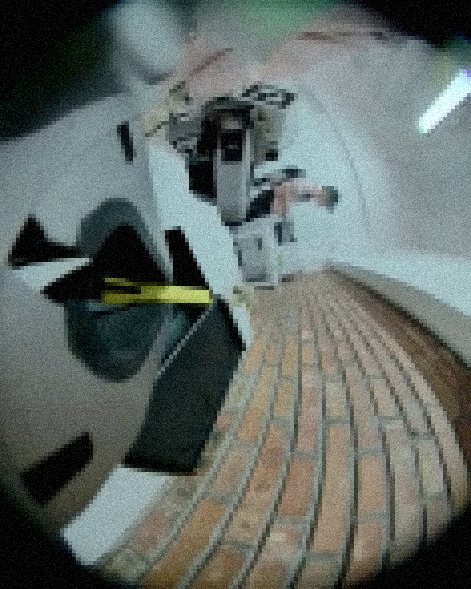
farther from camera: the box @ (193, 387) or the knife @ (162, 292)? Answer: box
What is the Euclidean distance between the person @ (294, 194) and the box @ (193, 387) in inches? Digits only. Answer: 57.3
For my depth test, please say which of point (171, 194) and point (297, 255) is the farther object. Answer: point (297, 255)
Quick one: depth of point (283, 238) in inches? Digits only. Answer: 62.9
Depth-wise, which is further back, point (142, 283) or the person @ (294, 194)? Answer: person @ (294, 194)
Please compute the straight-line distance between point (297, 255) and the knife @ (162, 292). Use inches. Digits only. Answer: 54.4
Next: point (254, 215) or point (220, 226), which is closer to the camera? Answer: point (220, 226)
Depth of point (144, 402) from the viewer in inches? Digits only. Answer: 2.2
